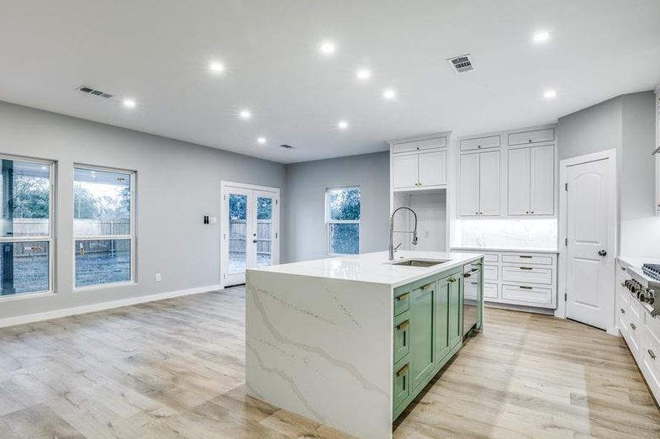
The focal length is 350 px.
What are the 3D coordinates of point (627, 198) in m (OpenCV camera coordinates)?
(3.38, -0.23, 4.00)

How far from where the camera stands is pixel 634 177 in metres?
3.98

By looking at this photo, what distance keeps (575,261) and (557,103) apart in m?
2.05

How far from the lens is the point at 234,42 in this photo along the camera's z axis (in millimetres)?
3002

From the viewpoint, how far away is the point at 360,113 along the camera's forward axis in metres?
4.83

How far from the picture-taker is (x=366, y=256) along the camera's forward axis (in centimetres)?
351

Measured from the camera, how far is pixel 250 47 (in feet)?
10.1

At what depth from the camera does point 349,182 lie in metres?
7.68

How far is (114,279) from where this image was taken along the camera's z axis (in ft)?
18.4

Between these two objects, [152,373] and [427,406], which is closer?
[427,406]

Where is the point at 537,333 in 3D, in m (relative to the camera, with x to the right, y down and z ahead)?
(2.44, 1.34, 4.11)

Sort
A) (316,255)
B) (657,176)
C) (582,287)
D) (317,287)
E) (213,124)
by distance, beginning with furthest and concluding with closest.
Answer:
(316,255) → (213,124) → (582,287) → (657,176) → (317,287)

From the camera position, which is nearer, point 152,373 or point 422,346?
point 422,346

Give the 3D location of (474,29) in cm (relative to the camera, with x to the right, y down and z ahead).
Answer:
(112, -147, 278)

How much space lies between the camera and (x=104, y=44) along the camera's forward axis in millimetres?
3061

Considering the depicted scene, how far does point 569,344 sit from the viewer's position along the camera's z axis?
12.2ft

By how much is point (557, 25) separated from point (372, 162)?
4.76 m

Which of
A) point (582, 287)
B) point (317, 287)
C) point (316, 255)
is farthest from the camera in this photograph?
point (316, 255)

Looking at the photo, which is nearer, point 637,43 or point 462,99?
point 637,43

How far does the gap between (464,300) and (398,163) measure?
3.26 meters

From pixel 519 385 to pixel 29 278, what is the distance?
5.86m

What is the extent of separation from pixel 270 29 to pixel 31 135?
155 inches

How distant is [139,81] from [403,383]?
3.86 m
